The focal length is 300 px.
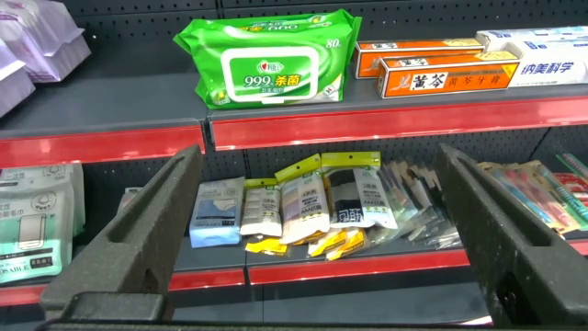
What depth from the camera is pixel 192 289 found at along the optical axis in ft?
2.29

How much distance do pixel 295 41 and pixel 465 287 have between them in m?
1.06

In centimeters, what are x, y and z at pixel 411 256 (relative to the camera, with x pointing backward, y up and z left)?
(-69.2, -20.7, -26.7)

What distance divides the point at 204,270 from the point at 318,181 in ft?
1.12

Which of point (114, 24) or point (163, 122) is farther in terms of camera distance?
point (114, 24)

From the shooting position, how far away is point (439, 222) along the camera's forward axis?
2.324 ft

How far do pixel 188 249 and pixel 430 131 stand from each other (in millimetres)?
582

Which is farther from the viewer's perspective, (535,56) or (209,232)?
(209,232)

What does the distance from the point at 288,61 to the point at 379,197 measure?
0.45 metres

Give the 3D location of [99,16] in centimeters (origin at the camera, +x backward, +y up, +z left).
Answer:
(-56.6, 28.2, 36.4)

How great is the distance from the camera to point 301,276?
0.69 meters

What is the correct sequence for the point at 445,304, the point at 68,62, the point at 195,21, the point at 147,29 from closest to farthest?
the point at 195,21
the point at 68,62
the point at 147,29
the point at 445,304

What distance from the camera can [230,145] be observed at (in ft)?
1.32

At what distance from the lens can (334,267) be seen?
0.69 meters

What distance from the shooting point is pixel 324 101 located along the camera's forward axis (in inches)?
15.97

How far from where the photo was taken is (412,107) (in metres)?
0.41

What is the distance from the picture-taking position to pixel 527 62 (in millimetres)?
415

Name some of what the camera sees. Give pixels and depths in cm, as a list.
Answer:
- green wipes (267, 60): 35.0 cm
